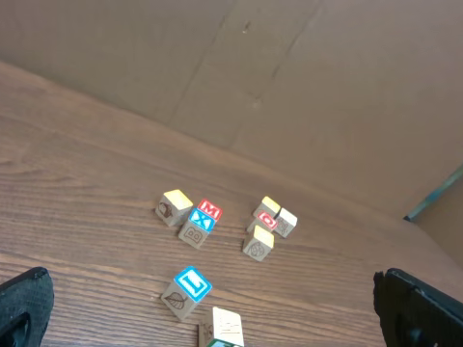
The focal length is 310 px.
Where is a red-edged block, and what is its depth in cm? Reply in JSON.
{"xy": [207, 207], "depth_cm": 40.4}
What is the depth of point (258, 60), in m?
0.594
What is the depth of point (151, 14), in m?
0.516
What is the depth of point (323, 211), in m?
0.683
